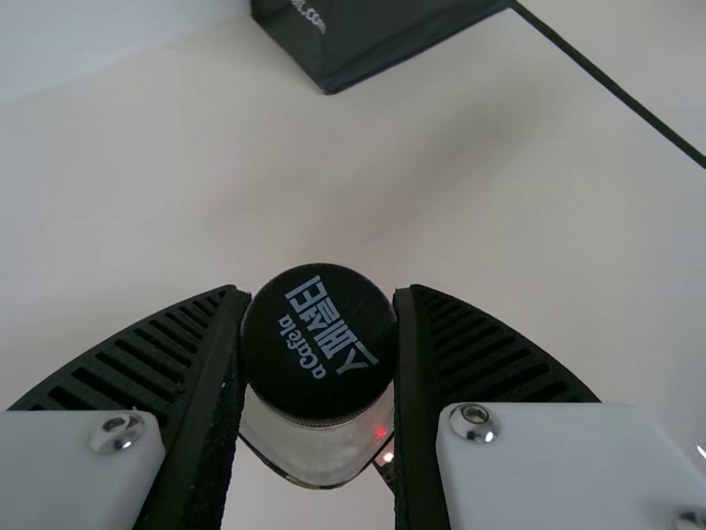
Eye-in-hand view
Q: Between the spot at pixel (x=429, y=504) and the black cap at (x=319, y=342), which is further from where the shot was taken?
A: That would be the black cap at (x=319, y=342).
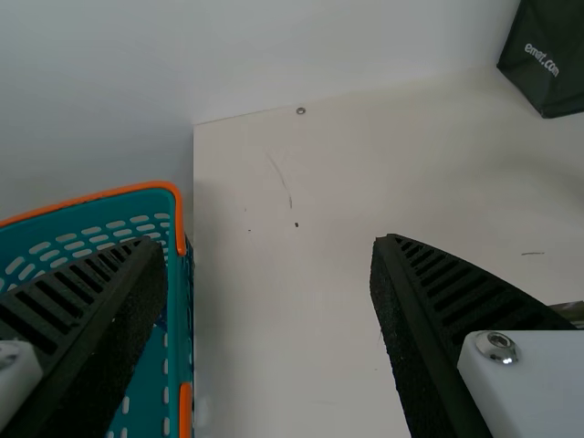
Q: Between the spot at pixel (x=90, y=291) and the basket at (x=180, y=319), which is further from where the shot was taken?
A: That would be the basket at (x=180, y=319).
